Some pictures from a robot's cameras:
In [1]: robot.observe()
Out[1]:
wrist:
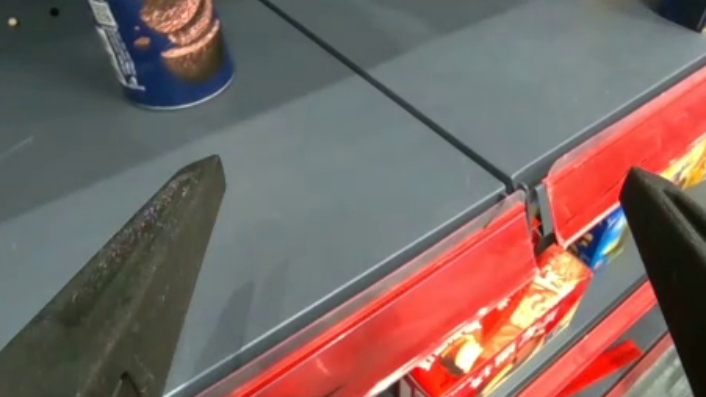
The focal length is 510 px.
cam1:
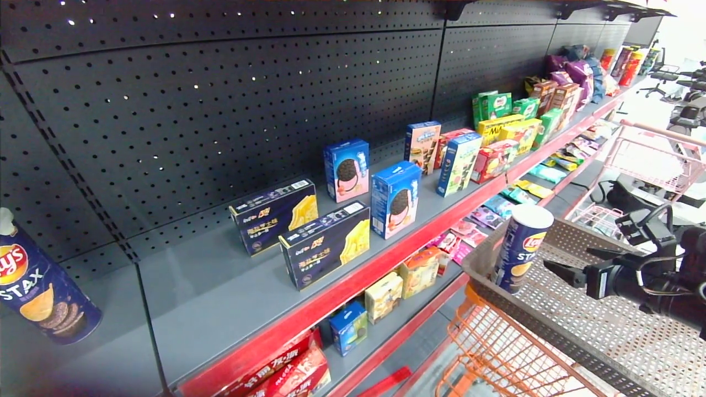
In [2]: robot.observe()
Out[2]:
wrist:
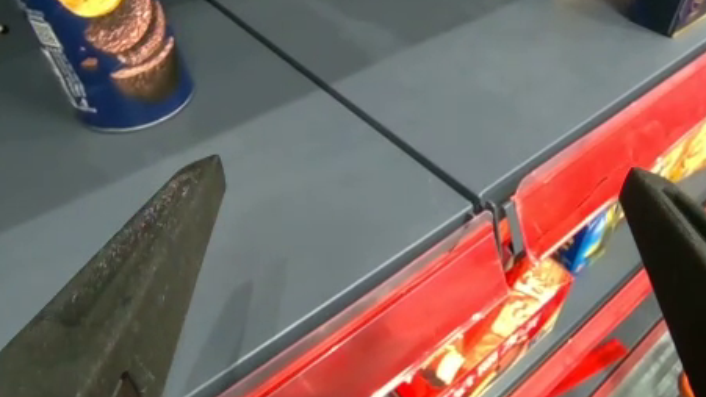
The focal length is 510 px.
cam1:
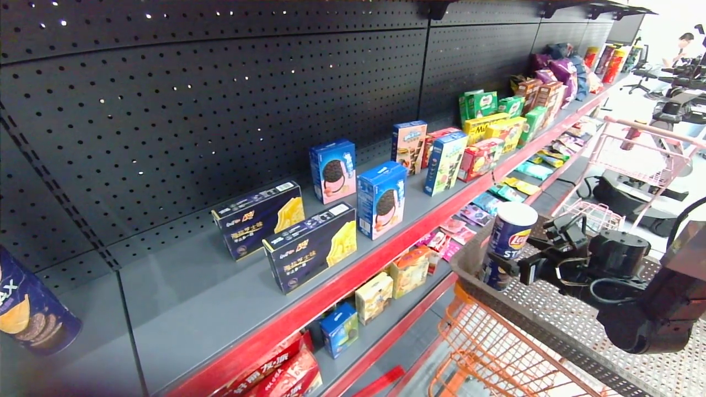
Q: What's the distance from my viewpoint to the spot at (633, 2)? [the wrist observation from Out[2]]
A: Roughly 0.351 meters
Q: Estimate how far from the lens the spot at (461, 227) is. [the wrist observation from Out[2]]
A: Roughly 0.226 meters
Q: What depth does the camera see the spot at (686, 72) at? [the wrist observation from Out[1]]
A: Roughly 0.314 meters
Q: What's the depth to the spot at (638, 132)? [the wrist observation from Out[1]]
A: Roughly 0.291 meters
